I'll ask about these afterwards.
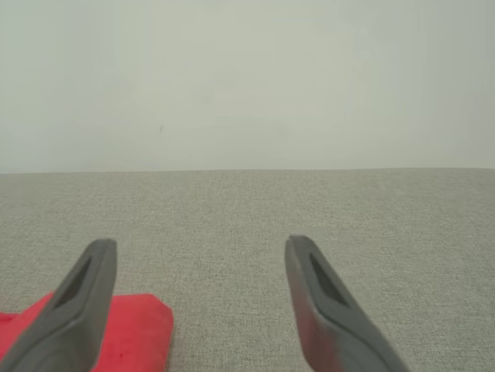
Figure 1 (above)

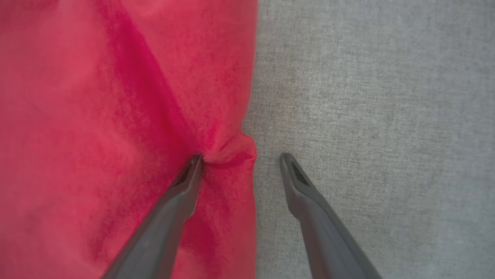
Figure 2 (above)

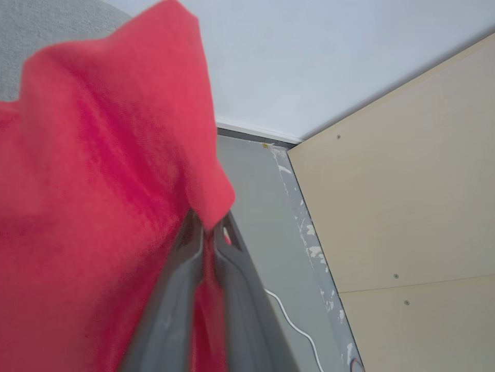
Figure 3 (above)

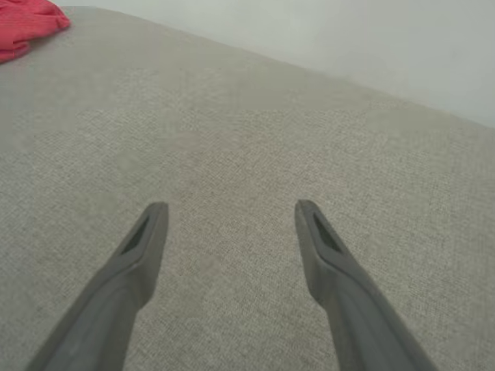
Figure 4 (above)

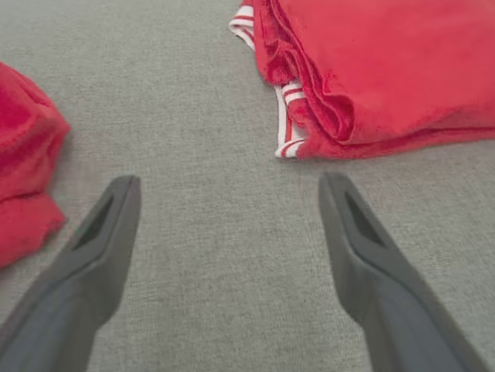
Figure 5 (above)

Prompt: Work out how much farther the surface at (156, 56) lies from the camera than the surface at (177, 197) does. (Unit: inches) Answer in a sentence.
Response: The additional distance from the camera to the surface at (156, 56), beyond the surface at (177, 197), is 3.4 inches.

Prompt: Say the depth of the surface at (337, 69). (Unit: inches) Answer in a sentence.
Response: The estimated depth of the surface at (337, 69) from the camera is 9.8 inches.

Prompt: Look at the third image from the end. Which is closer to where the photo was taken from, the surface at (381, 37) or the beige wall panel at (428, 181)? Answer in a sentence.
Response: Of the beige wall panel at (428, 181) and the surface at (381, 37), the one nearer the lens is the surface at (381, 37).

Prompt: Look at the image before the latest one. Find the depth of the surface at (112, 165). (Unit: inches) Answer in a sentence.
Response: The range from the camera to the surface at (112, 165) is 8.6 inches.

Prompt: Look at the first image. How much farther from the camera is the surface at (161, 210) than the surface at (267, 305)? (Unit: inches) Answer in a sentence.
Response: Relative to the camera, the surface at (161, 210) is deeper than the surface at (267, 305) by 4.4 inches.

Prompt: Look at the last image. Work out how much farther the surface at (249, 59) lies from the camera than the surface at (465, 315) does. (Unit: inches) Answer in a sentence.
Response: The surface at (249, 59) sits deeper in the scene than the surface at (465, 315), by 4.7 inches.

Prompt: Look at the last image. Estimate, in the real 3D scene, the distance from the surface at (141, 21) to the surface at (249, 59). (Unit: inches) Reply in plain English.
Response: Straight-line distance, the surface at (141, 21) to the surface at (249, 59): 4.3 inches.

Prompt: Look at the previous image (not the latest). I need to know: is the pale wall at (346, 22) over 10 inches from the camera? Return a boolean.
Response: True

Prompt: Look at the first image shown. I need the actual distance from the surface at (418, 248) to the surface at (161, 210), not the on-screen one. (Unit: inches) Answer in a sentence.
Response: The straight-line distance between the surface at (418, 248) and the surface at (161, 210) is 8.6 inches.

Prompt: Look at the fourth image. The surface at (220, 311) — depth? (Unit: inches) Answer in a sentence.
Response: The range from the camera to the surface at (220, 311) is 6.0 inches.

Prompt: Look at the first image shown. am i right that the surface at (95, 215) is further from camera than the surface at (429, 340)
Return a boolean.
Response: True

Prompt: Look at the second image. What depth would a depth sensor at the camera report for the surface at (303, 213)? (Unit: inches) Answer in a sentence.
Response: The surface at (303, 213) appears at a camera distance of 2.9 inches.

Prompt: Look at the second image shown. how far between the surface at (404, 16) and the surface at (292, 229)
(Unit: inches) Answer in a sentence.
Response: Measured in 3D, the distance from the surface at (404, 16) to the surface at (292, 229) is 4.9 inches.

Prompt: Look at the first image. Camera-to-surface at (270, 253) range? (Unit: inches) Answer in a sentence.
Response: The image puts the surface at (270, 253) at a depth of 12.6 inches.

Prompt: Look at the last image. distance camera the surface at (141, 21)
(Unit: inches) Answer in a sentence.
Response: Looking through the camera, the surface at (141, 21) is about 14.1 inches away.

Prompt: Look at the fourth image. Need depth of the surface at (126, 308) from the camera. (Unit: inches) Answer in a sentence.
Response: The image puts the surface at (126, 308) at a depth of 3.0 inches.

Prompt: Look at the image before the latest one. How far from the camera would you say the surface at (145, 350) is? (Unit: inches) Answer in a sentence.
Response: From the lens, the surface at (145, 350) is about 5.6 inches away.

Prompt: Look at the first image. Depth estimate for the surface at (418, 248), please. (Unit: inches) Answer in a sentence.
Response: The distance between the lens and the surface at (418, 248) is 13.1 inches.

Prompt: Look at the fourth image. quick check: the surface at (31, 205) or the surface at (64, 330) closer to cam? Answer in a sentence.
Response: Depth-wise, of the surface at (31, 205) and the surface at (64, 330), the nearer is the surface at (64, 330).

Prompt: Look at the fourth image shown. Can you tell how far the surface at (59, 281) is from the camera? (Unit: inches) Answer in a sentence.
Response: From the lens, the surface at (59, 281) is about 6.5 inches away.

